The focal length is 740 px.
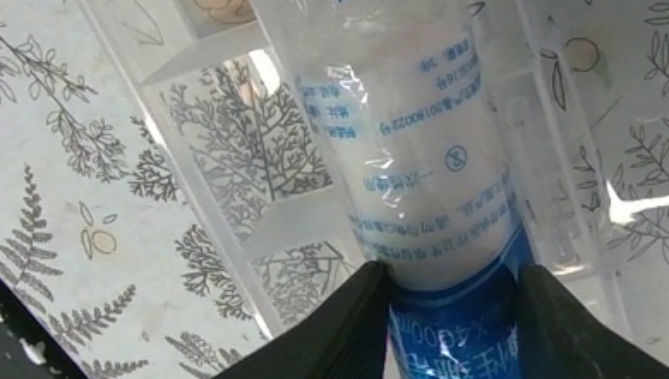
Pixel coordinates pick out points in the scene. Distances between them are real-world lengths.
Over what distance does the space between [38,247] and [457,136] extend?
14.7 centimetres

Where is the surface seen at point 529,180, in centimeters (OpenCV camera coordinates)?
(4.9, -0.2, 18.1)

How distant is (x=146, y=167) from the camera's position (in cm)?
20.5

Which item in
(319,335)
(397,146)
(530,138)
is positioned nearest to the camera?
(319,335)

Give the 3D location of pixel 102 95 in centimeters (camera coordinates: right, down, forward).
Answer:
(-5.7, -2.4, 19.7)

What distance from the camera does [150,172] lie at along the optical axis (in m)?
0.205

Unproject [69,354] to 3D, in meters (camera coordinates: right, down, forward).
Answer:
(-0.080, 0.051, 0.245)

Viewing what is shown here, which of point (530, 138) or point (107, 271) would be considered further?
point (107, 271)

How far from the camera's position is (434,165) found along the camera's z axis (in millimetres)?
126

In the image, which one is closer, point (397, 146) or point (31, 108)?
point (397, 146)

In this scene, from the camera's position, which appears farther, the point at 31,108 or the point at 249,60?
the point at 31,108

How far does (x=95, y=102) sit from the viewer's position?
19.9 cm

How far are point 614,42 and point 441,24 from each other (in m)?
0.058

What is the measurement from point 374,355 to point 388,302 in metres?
0.020

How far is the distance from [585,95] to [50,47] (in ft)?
0.428

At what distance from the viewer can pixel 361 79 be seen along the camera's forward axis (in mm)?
122

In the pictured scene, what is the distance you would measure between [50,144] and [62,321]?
0.198 ft

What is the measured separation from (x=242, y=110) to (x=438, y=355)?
0.270 ft

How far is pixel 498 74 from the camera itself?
170 mm

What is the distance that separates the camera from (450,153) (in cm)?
12.6

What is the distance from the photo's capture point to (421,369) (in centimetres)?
14.6

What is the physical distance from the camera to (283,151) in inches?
7.59

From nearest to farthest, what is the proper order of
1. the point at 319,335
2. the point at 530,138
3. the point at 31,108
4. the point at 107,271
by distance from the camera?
the point at 319,335 → the point at 530,138 → the point at 31,108 → the point at 107,271
